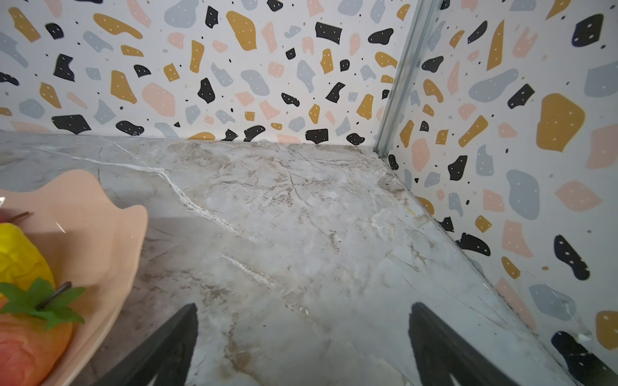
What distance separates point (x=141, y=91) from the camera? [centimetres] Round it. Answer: It's 41 cm away.
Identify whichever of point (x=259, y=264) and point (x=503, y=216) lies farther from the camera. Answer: Point (x=503, y=216), it's more distant.
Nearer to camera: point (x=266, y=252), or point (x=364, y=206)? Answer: Point (x=266, y=252), it seems.
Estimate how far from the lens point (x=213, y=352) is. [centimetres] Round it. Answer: 17 cm from the camera.
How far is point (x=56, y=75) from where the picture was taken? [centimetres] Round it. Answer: Approximately 38 cm.
